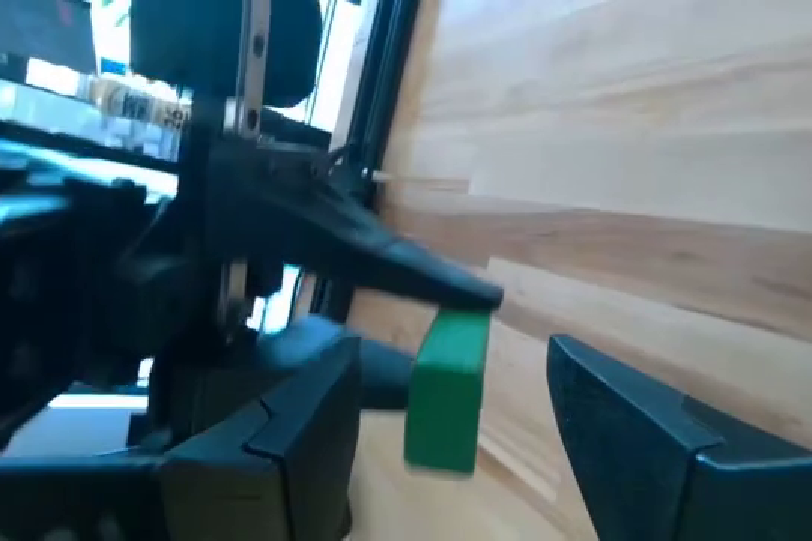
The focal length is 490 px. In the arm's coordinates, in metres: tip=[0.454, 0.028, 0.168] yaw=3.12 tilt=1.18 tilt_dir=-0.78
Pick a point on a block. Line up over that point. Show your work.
Block: at (448, 388)
Going straight down, the gripper lands at: (462, 356)
Error right in the picture ≈ -0.001 m
Error up in the picture ≈ -0.007 m
Picture right, in the arm's axes = (cos(yaw), sin(yaw)) = (cos(3.12), sin(3.12)) = (-1.000, 0.022)
Picture up, in the arm's axes = (-sin(yaw), cos(yaw)) = (-0.022, -1.000)
Move = error right × picture right + error up × picture up = -0.001 × (-1.000, 0.022) + (-0.007) × (-0.022, -1.000) = (0.001, 0.007) m
New position = tip + move = (0.454, 0.028) + (0.001, 0.007) = (0.455, 0.035) m
Distance to move = √(0.001² + 0.007²) = 0.007 m
Lined up to begin with (within 0.02 m)? 0.007 < 0.02, so yes
